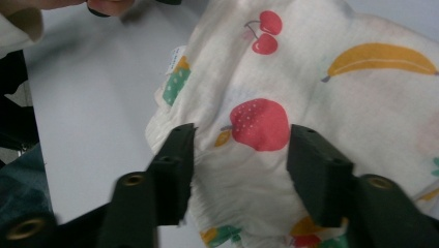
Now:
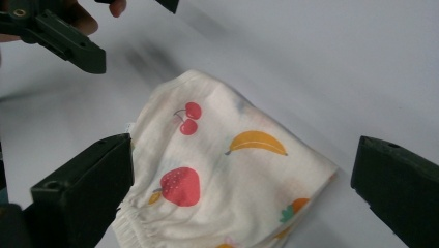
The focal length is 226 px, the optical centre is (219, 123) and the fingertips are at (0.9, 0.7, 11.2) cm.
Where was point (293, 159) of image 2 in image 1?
out of view
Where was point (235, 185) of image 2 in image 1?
[341, 123]
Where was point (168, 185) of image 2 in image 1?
[240, 122]
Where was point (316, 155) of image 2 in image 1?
out of view
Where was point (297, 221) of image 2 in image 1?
out of view
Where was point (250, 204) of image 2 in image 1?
[370, 149]
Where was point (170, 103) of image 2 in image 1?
[238, 12]
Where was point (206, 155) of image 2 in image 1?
[297, 80]
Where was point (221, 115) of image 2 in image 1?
[314, 25]
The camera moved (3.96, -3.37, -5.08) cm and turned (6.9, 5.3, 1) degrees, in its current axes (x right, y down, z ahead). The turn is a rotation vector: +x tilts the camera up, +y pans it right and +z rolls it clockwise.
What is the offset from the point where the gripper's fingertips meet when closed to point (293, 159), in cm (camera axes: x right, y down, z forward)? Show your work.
In image 1: out of view, so can't triangulate
Depth by eye ≈ 15.8 cm
Right of the camera = (x − centre x) × depth ÷ focal length = (293 − 219) × 15.8 ÷ 226 = 5.2 cm
Down from the camera = (y − centre y) × depth ÷ focal length = (159 − 123) × 15.8 ÷ 226 = 2.5 cm
From the fingertips = (right, down, depth) − fingertips = (5.2, 2.5, 15.8) − (0.9, 0.7, 11.2) = (4.3, 1.8, 4.6) cm
Between the fingers? no
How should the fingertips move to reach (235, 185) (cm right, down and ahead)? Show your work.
In image 1: (341, 123)
Lens distortion: small
Corrected for the turn = (341, 123) rotated by (-6.9, -5.3, -1) degrees = (316, 148)
Shift in x = 316 − 235 = 81 px
Pixels from centre = 316 − 219 = 97 px
Depth = (focal length × move right − pixels from centre × move ahead) ÷ shift = (226 × 3.96 − 97 × (-5.08)) ÷ 81 = (894.96 − (-492.76)) ÷ 81 = 1387.72 ÷ 81 = 17.1 cm
Right of the camera = (x − centre x) × depth ÷ focal length = (235 − 219) × 17.1 ÷ 226 = 1.2 cm
Down from the camera = (y − centre y) × depth ÷ focal length = (185 − 123) × 17.1 ÷ 226 = 4.7 cm
From the fingertips = (right, down, depth) − fingertips = (1.2, 4.7, 17.1) − (0.9, 0.7, 11.2) = (0.3, 4.0, 5.9) cm
Between the fingers? no
